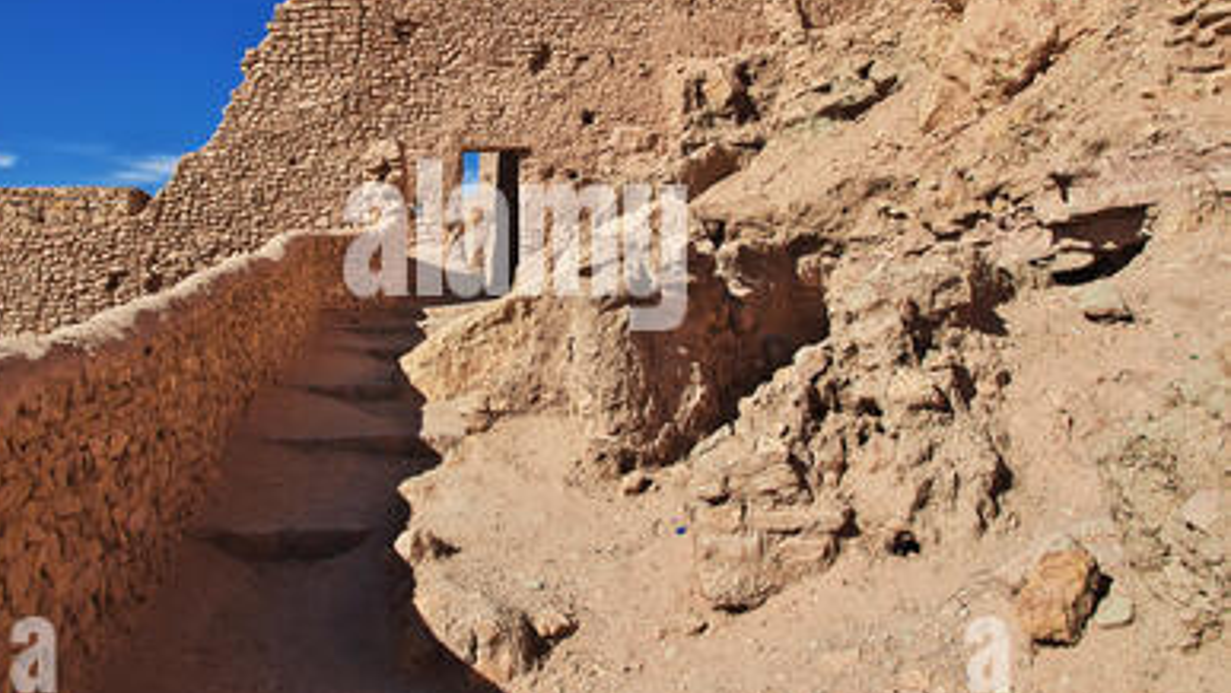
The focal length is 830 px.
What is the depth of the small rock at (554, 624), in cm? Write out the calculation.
Endpoints: (532, 624), (578, 624)
Actual size ~ 22.9 cm
Apparent size = 578 - 532 = 46 px
Depth = focal length * actual size / apparent size = 830 * 22.9 / 46 = 413.2 cm
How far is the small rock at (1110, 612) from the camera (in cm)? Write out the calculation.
Endpoints: (1093, 614), (1135, 614)
Actual size ~ 15.8 cm
Apparent size = 1135 - 1093 = 42 px
Depth = focal length * actual size / apparent size = 830 * 15.8 / 42 = 312.2 cm
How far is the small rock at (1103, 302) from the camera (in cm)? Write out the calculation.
Endpoints: (1079, 308), (1130, 308)
Actual size ~ 27.3 cm
Apparent size = 1130 - 1079 = 51 px
Depth = focal length * actual size / apparent size = 830 * 27.3 / 51 = 444.3 cm
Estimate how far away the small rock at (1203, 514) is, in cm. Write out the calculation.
Endpoints: (1181, 511), (1225, 511)
Actual size ~ 15.8 cm
Apparent size = 1225 - 1181 = 44 px
Depth = focal length * actual size / apparent size = 830 * 15.8 / 44 = 298.0 cm
